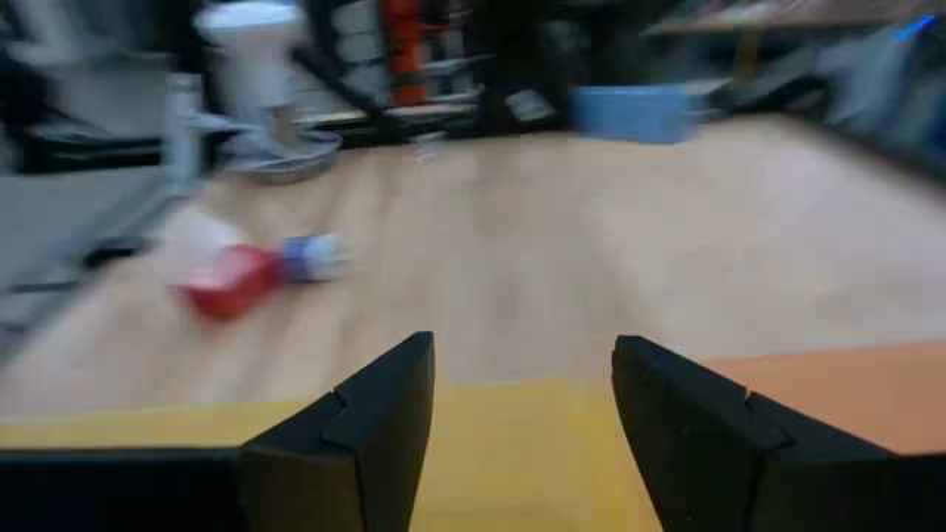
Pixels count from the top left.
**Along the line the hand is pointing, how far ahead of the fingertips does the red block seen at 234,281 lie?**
~0.203 m.

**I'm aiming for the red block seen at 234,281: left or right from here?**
Left.

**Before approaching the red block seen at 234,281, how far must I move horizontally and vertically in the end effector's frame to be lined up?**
Left by 0.175 m, down by 0.065 m.

